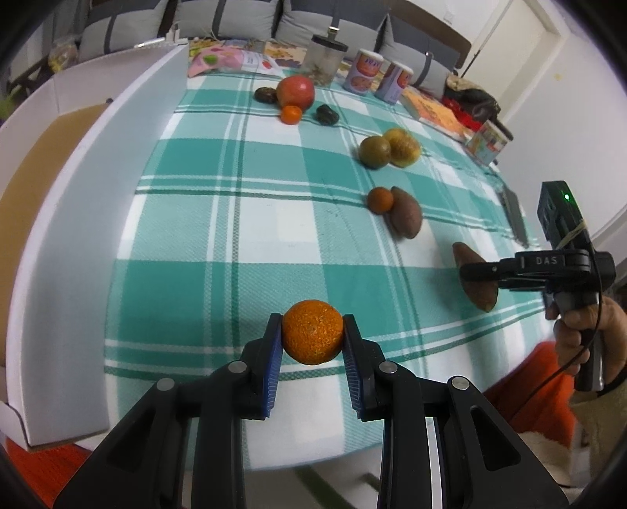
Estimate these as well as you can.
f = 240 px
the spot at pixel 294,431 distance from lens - 148 millimetres.
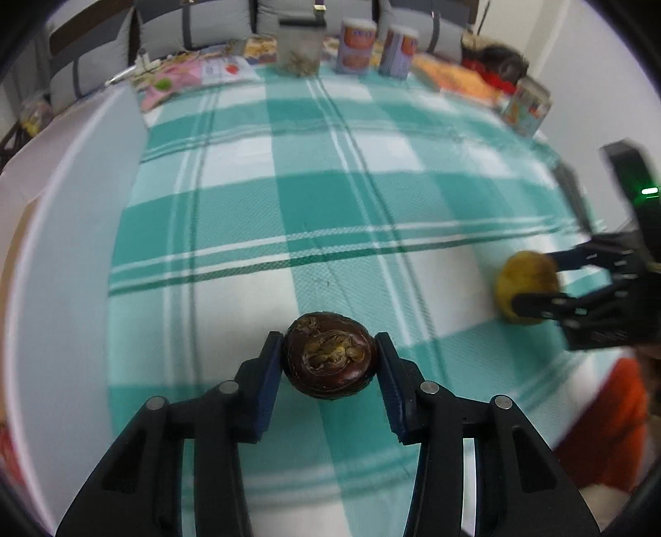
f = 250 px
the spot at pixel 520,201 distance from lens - 270 millimetres.
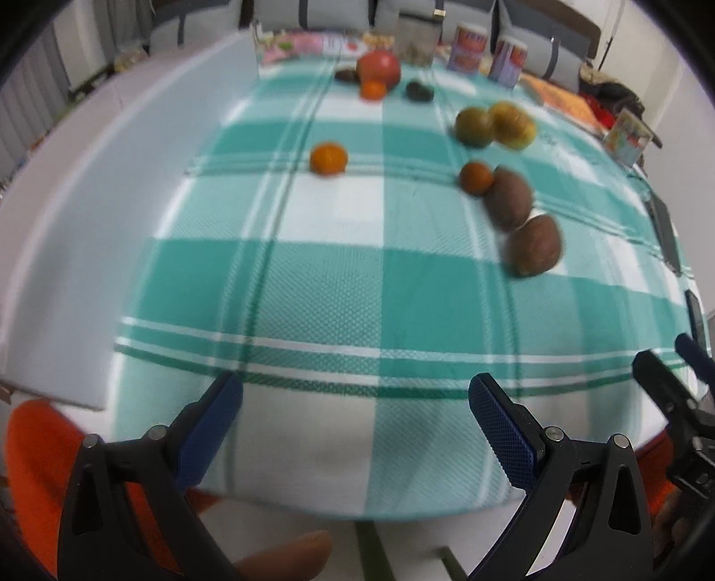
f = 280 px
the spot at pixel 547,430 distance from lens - 65 millimetres.
